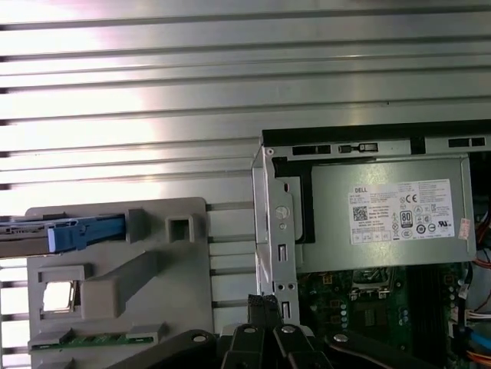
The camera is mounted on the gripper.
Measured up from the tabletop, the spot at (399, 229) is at 156 mm.
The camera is 374 mm above the tabletop.
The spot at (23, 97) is 0 mm above the tabletop.
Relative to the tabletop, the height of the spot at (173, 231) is 34 mm.
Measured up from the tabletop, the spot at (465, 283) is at 25 mm.
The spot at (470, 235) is 156 mm above the tabletop.
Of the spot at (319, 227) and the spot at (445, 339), the spot at (319, 227) is higher.
